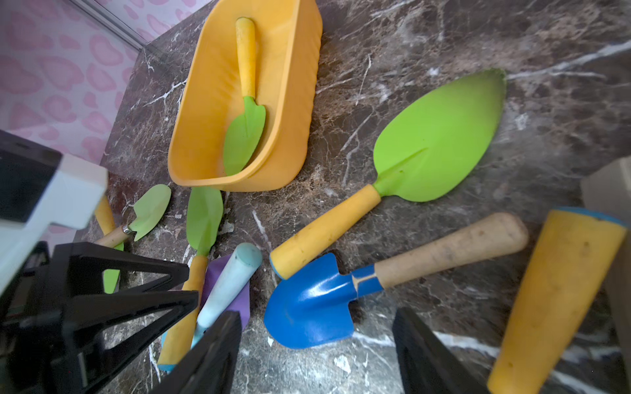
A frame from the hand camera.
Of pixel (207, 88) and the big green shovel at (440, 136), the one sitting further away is pixel (207, 88).
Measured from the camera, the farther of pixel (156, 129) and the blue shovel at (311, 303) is pixel (156, 129).
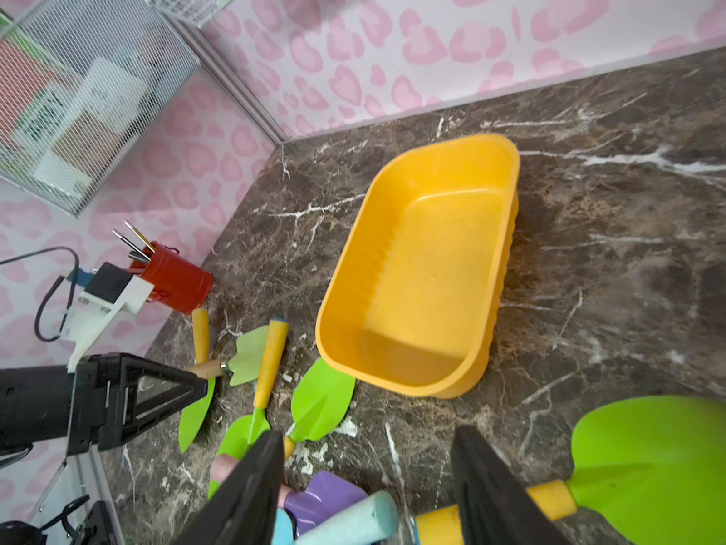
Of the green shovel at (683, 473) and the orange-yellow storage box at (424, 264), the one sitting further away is the orange-yellow storage box.
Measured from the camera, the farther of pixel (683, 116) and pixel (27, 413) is pixel (683, 116).
